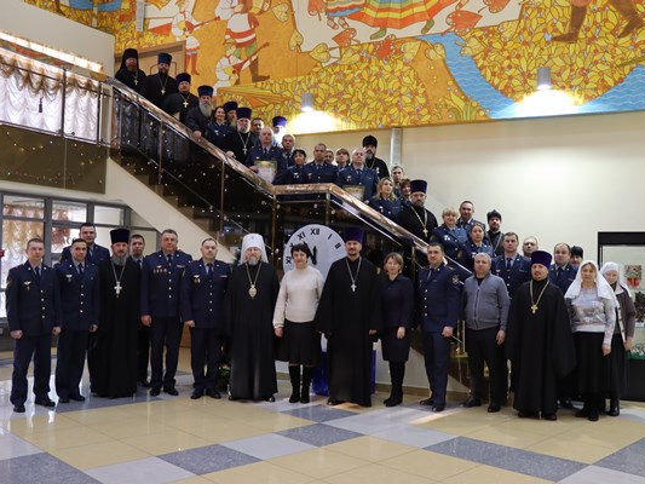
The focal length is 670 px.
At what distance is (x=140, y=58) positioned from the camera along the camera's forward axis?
13931 millimetres

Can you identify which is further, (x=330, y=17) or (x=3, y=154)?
(x=330, y=17)

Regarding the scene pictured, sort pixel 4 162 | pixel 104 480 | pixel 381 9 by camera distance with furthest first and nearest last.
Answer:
pixel 381 9 → pixel 4 162 → pixel 104 480

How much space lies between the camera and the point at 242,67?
12413 millimetres

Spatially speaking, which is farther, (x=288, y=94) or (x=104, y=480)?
(x=288, y=94)

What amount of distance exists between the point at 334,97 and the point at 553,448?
24.8ft

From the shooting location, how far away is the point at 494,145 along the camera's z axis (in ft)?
33.0

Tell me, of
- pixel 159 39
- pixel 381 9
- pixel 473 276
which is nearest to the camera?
pixel 473 276

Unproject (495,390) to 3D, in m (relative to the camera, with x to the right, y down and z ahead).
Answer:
(1.64, 1.40, 6.31)

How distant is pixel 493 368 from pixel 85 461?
12.2ft

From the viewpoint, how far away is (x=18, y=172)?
840 centimetres

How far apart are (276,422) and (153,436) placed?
1.06 meters

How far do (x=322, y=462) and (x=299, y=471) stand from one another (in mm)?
254

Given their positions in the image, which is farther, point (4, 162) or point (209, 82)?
point (209, 82)

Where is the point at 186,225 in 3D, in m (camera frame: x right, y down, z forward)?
(-1.70, -0.20, 8.36)

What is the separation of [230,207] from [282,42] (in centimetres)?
502

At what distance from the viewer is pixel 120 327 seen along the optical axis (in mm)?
6638

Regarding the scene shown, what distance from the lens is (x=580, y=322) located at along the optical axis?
6188 mm

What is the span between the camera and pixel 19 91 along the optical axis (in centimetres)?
849

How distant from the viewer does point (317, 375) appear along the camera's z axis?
706cm

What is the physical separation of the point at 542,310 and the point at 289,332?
7.81 ft

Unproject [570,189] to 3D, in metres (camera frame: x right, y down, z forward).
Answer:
(3.52, -0.75, 9.45)

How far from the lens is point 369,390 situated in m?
6.38
